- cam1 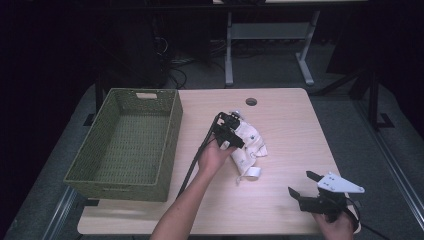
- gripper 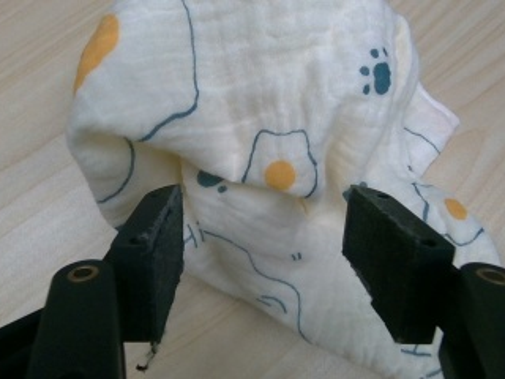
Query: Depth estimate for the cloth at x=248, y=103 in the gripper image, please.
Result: Approx. 4.3 inches
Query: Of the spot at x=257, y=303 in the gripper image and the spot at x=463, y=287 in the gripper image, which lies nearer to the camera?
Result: The spot at x=463, y=287 in the gripper image
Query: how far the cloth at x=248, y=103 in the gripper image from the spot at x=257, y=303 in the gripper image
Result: Approx. 3.1 inches
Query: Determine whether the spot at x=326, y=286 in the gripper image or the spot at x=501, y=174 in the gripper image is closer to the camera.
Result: The spot at x=326, y=286 in the gripper image
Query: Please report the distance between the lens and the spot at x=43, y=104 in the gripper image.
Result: Approx. 6.2 inches
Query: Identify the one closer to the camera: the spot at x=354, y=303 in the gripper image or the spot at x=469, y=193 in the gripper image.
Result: The spot at x=354, y=303 in the gripper image
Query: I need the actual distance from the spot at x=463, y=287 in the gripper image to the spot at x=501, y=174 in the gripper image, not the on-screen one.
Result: Approx. 5.5 inches
